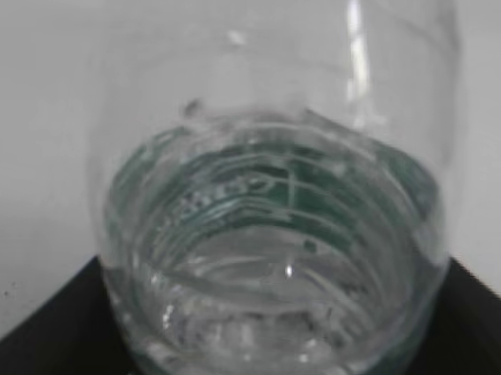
**displacement to the bottle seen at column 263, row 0, fingertip origin, gripper axes
Answer in cm. A rough figure will do. Use signs: + is right and up and forward.**
[0, 1, 27]

